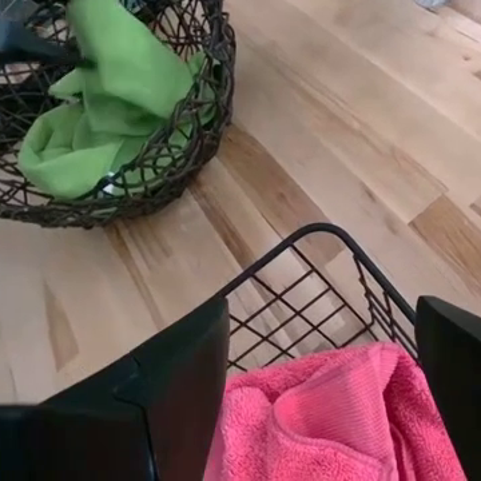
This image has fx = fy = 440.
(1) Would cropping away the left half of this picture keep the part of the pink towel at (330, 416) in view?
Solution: Yes.
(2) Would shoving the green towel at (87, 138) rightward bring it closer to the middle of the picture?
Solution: Yes.
